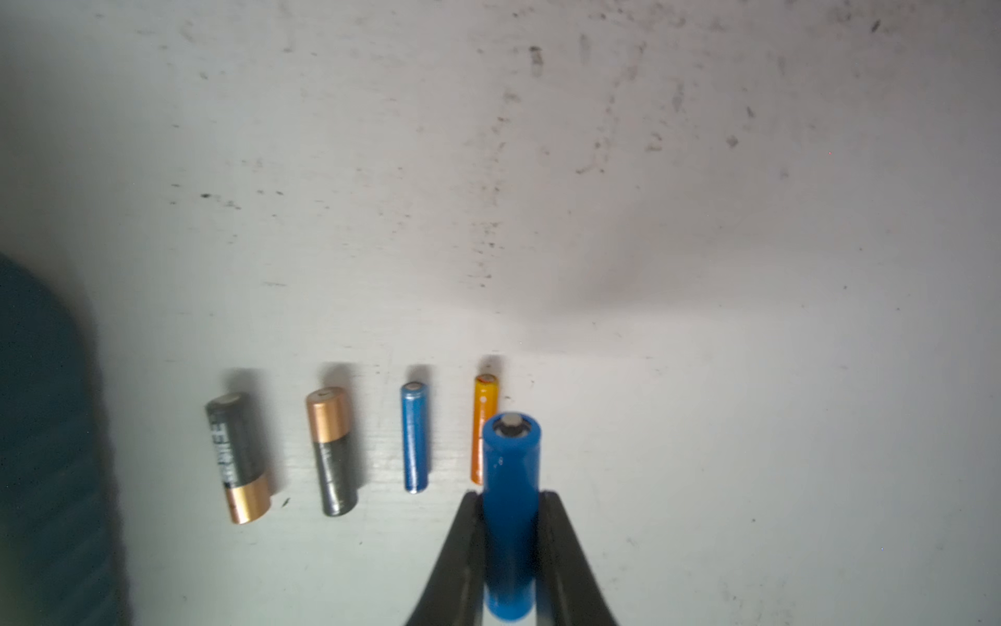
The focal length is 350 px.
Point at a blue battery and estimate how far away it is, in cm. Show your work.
Location: (512, 433)
Edge pixels: (484, 516), (536, 516)
Span in the image = 536 - 484 = 52 px
Actual span ~ 1.2 cm
Distance = focal length * actual span / span in the image = 350 * 1.2 / 52 = 8.1 cm
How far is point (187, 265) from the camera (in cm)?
13.2
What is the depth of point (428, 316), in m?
0.142
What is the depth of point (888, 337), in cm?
15.6
